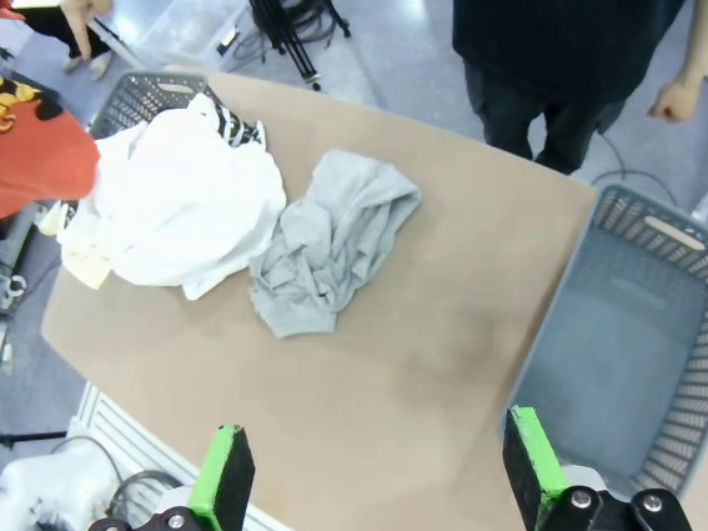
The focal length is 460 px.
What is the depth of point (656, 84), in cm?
143.3
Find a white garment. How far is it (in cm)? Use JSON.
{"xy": [181, 206], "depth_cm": 50.6}
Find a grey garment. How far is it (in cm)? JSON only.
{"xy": [335, 236], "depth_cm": 55.8}
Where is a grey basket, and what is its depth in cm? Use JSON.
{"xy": [140, 96], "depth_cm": 64.6}
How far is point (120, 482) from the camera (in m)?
0.765
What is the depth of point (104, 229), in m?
0.508
